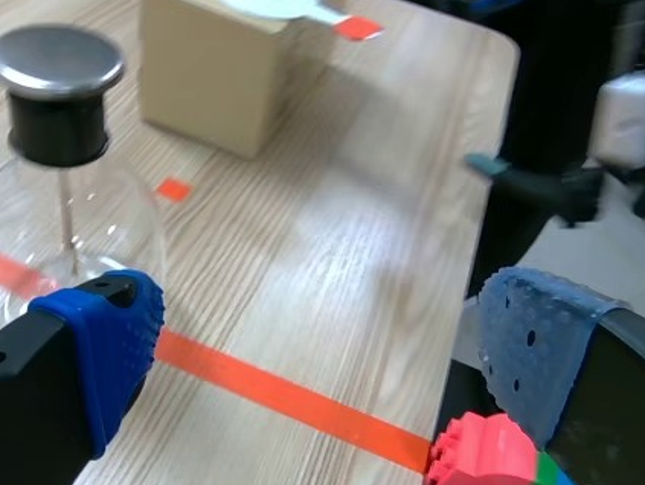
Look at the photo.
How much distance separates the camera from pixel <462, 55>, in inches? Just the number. 25.1
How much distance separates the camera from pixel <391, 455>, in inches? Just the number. 12.0
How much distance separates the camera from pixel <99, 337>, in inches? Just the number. 4.0
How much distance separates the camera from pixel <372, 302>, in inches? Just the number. 14.8
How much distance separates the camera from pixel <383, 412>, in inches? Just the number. 12.7
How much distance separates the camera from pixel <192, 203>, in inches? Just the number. 15.8
